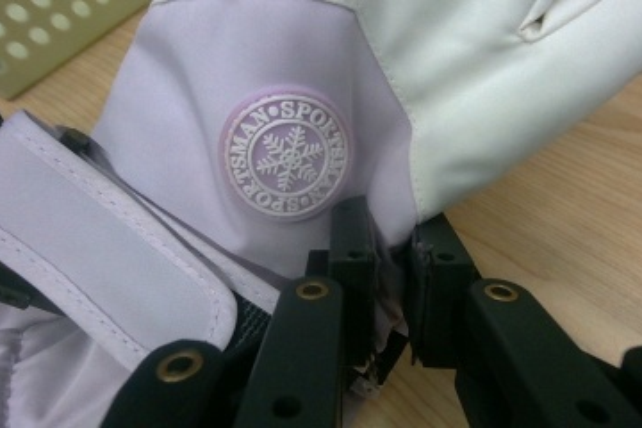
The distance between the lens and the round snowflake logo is 0.092 m.
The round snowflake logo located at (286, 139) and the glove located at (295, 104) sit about 0.009 m from each other.
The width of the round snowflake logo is 0.029 m.
